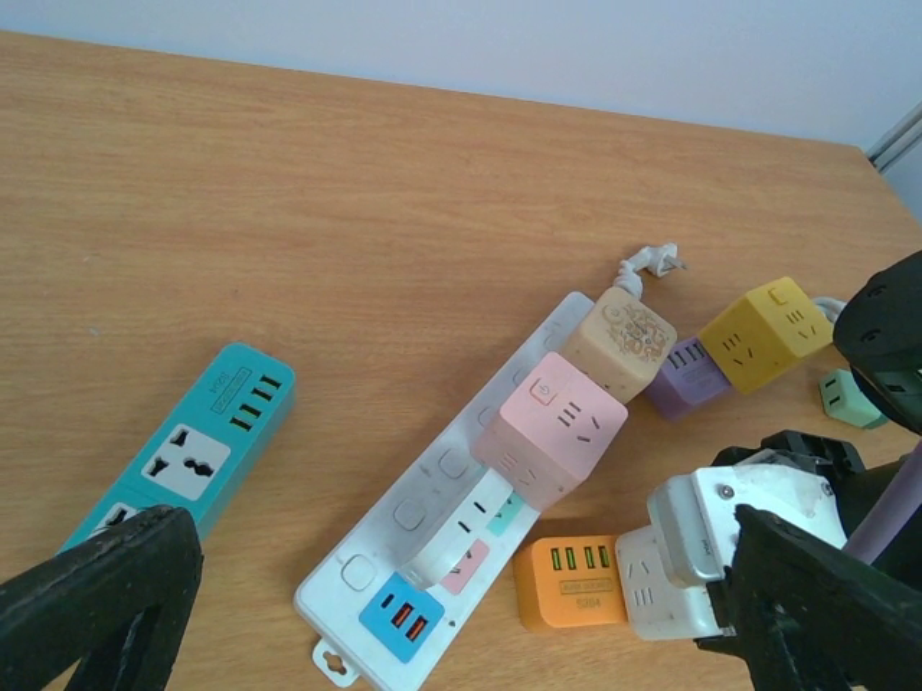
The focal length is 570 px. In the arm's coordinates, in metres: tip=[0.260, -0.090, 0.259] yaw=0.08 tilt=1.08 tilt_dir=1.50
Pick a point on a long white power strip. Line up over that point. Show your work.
Long white power strip: at (385, 543)
Where the gripper would land: (329, 666)
Offset right in the image ≈ 0.020 m
Offset up in the image ≈ 0.059 m
Image right, in the arm's axes = (cos(yaw), sin(yaw)) = (cos(0.08), sin(0.08)) = (0.997, 0.080)
Image up, in the arm's axes = (-sin(yaw), cos(yaw)) = (-0.080, 0.997)
Move = offset right × image right + offset up × image up = 0.020 × (0.997, 0.080) + 0.059 × (-0.080, 0.997) = (0.015, 0.060) m
Target = tip + move = (0.260, -0.090) + (0.015, 0.060) = (0.275, -0.030) m
Length of the move = √(0.015² + 0.060²) = 0.062 m
Lined up to begin with (within 0.02 m)? 0.062 ≥ 0.02, so no
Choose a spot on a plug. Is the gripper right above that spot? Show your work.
Plug: at (464, 527)
Where the gripper would land: (329, 666)
Offset right in the image ≈ 0.047 m
Offset up in the image ≈ 0.053 m
Image right, in the arm's axes = (cos(yaw), sin(yaw)) = (cos(0.08), sin(0.08)) = (0.997, 0.080)
Image up, in the arm's axes = (-sin(yaw), cos(yaw)) = (-0.080, 0.997)
Move = offset right × image right + offset up × image up = 0.047 × (0.997, 0.080) + 0.053 × (-0.080, 0.997) = (0.043, 0.057) m
Target = tip + move = (0.260, -0.090) + (0.043, 0.057) = (0.303, -0.033) m
Length of the move = √(0.043² + 0.057²) = 0.071 m
Lined up (within 0.02 m)? 0.071 ≥ 0.02, so no
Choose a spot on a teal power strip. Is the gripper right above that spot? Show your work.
Teal power strip: at (195, 454)
Where the gripper would land: (329, 666)
Offset right in the image ≈ -0.089 m
Offset up in the image ≈ 0.095 m
Image right, in the arm's axes = (cos(yaw), sin(yaw)) = (cos(0.08), sin(0.08)) = (0.997, 0.080)
Image up, in the arm's axes = (-sin(yaw), cos(yaw)) = (-0.080, 0.997)
Move = offset right × image right + offset up × image up = -0.089 × (0.997, 0.080) + 0.095 × (-0.080, 0.997) = (-0.096, 0.088) m
Target = tip + move = (0.260, -0.090) + (-0.096, 0.088) = (0.164, -0.002) m
Length of the move = √((-0.096)² + 0.088²) = 0.130 m
Lined up (within 0.02 m)? 0.130 ≥ 0.02, so no
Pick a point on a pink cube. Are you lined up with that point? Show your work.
Pink cube: at (555, 423)
Where the gripper would land: (329, 666)
Offset right in the image ≈ 0.096 m
Offset up in the image ≈ 0.114 m
Image right, in the arm's axes = (cos(yaw), sin(yaw)) = (cos(0.08), sin(0.08)) = (0.997, 0.080)
Image up, in the arm's axes = (-sin(yaw), cos(yaw)) = (-0.080, 0.997)
Move = offset right × image right + offset up × image up = 0.096 × (0.997, 0.080) + 0.114 × (-0.080, 0.997) = (0.087, 0.121) m
Target = tip + move = (0.260, -0.090) + (0.087, 0.121) = (0.347, 0.031) m
Length of the move = √(0.087² + 0.121²) = 0.149 m
Lined up (within 0.02 m)? 0.149 ≥ 0.02, so no
